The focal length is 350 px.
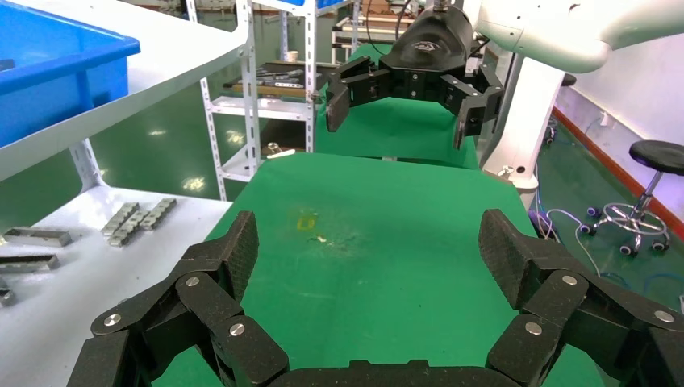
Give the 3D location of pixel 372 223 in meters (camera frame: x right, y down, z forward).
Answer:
(0.055, 0.049, 0.664)

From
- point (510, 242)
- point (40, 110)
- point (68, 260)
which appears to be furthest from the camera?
point (68, 260)

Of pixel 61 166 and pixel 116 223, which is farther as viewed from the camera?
pixel 61 166

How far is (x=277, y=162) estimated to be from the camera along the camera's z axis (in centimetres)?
83.5

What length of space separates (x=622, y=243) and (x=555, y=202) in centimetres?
46.9

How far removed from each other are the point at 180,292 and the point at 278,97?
1.49m

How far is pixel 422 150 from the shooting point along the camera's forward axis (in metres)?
1.36

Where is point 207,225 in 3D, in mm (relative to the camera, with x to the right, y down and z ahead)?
(-292, 59, 759)

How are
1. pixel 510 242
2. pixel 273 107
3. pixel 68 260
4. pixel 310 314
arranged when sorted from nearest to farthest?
pixel 510 242 < pixel 310 314 < pixel 68 260 < pixel 273 107

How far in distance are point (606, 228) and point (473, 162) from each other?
1.58 meters

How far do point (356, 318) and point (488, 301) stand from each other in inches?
7.96

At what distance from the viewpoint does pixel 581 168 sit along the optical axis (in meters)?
2.89

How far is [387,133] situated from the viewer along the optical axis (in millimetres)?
1349

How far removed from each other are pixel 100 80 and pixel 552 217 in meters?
2.54

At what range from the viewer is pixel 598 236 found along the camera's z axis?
2147mm

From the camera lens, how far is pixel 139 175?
92.79 inches

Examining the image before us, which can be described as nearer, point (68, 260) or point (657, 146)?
point (68, 260)

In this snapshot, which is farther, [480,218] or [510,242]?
[480,218]

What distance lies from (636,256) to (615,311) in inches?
99.55

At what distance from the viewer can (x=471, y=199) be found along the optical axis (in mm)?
745

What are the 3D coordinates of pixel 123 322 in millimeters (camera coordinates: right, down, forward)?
(-57, 33, 91)

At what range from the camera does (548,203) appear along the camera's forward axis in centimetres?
243.5

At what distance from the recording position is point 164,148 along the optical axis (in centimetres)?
267.6
